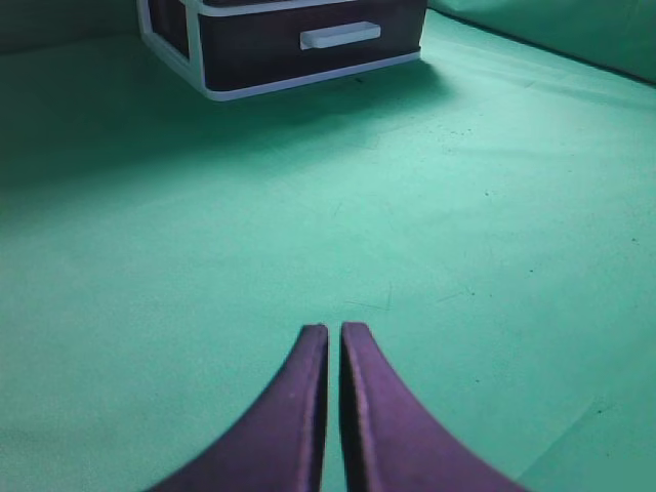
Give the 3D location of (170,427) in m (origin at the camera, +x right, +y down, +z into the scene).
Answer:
(-0.083, 0.105, 0.268)

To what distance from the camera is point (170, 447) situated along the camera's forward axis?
0.260 metres

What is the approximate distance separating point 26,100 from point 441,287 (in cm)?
47.4

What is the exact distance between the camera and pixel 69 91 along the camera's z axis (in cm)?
56.6

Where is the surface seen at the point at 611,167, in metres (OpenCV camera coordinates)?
(0.292, -0.063, 0.524)

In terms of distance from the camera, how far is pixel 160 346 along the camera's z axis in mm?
307

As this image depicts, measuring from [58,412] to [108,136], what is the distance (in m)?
0.305

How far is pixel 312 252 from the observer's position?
0.386m

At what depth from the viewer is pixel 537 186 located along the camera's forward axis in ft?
1.592

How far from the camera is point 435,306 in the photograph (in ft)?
1.148

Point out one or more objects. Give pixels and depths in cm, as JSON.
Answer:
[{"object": "lowest drawer", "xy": [257, 46], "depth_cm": 57.4}]

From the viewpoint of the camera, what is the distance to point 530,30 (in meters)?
0.816

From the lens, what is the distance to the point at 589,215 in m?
0.453

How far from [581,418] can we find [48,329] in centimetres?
32.0

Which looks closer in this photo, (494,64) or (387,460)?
(387,460)

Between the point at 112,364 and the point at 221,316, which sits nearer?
the point at 112,364

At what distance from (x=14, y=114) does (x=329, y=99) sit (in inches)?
13.18

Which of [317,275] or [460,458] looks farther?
[317,275]
